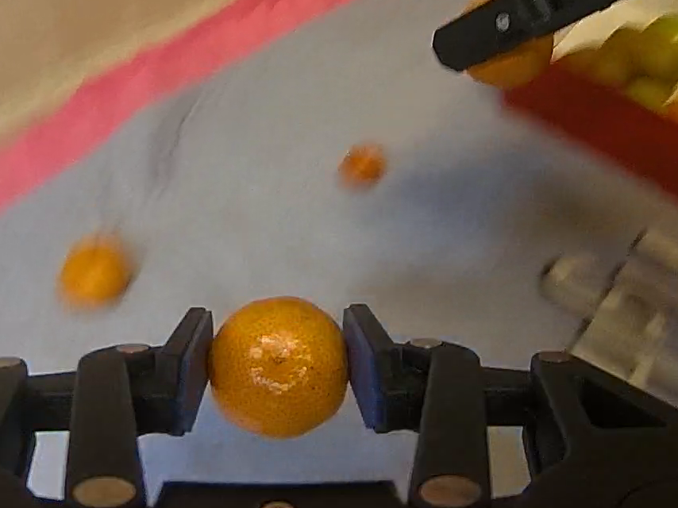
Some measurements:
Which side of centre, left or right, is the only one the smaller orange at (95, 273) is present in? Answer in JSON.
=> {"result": "left"}
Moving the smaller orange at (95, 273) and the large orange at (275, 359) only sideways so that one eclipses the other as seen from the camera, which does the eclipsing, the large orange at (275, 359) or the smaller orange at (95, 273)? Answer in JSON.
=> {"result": "the large orange"}
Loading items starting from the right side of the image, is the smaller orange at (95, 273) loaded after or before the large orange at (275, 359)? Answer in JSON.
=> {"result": "after"}
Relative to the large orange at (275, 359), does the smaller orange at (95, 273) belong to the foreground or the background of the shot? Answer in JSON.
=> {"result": "the background"}
